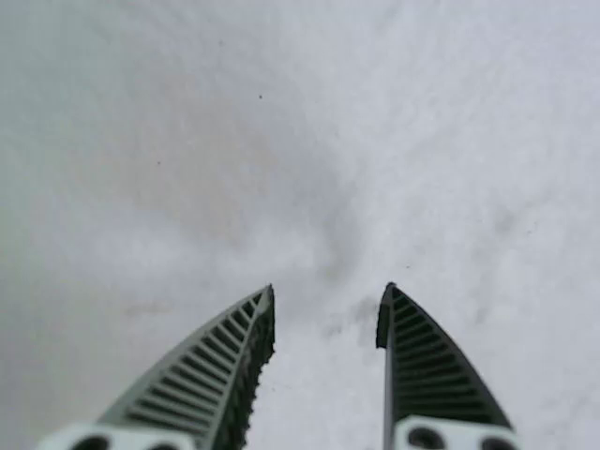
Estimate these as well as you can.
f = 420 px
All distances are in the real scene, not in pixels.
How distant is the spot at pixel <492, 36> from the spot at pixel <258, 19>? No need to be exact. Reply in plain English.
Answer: roughly 68 millimetres
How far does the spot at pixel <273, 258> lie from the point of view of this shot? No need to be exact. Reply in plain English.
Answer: Depth: 136 millimetres.
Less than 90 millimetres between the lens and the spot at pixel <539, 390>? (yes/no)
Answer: no
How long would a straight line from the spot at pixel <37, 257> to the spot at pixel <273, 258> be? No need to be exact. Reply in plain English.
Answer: It comes to 75 millimetres.
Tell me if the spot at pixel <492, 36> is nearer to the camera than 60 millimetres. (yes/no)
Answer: no
